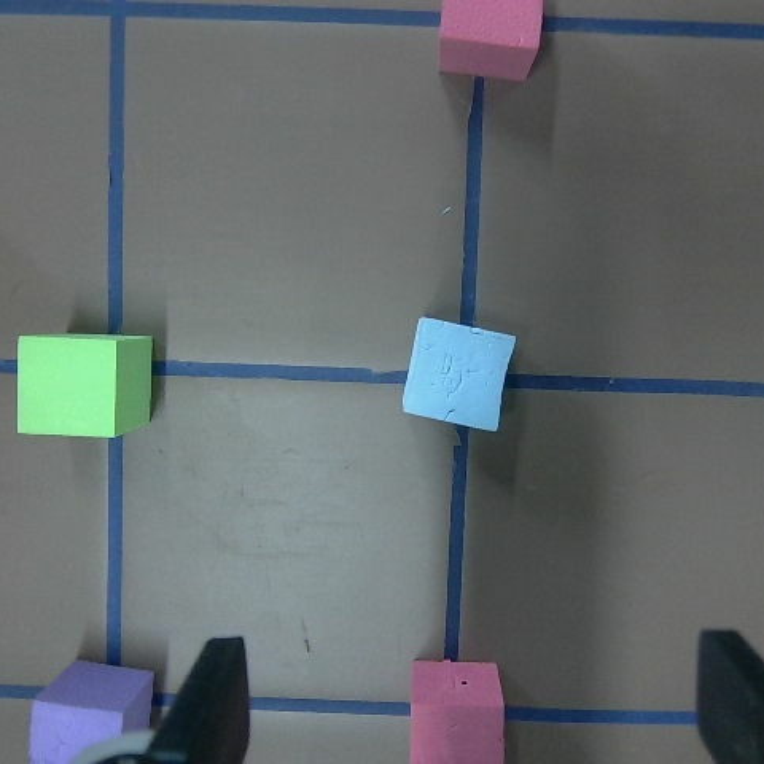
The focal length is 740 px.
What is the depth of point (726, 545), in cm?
51.8
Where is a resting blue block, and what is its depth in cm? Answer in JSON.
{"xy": [460, 362], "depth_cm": 45.5}
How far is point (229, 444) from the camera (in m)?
0.516
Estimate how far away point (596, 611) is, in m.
0.523
